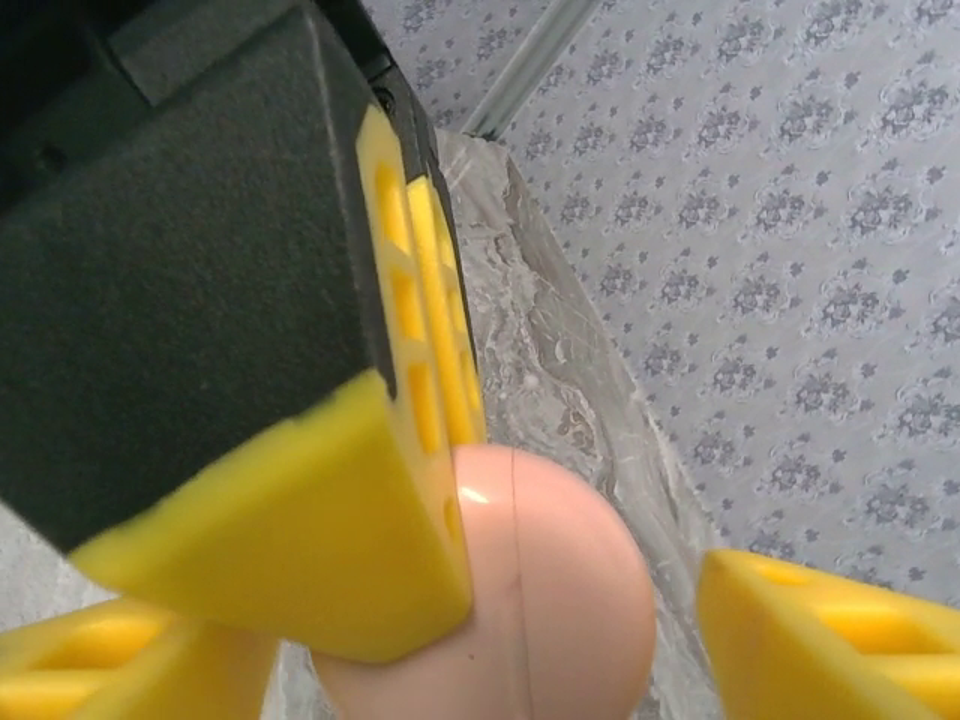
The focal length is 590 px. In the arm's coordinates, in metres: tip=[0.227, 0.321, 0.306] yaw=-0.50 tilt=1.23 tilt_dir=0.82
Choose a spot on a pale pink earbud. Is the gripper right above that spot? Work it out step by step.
Pale pink earbud: pixel (555, 644)
Spot straight below the gripper: (488, 582)
Offset right in the image ≈ -0.001 m
Offset up in the image ≈ -0.013 m
Image right, in the arm's axes = (cos(yaw), sin(yaw)) = (cos(-0.50), sin(-0.50)) = (0.878, -0.479)
Image up, in the arm's axes = (-sin(yaw), cos(yaw)) = (0.479, 0.878)
Move = offset right * image right + offset up * image up = -0.001 * (0.878, -0.479) + (-0.013) * (0.479, 0.878) = (-0.007, -0.011) m
Target = tip + move = (0.227, 0.321) + (-0.007, -0.011) = (0.220, 0.310) m
Distance to move = sqrt((-0.007)^2 + (-0.011)^2) = 0.013 m
Lined up (within 0.02 m)? 0.013 < 0.02, so yes
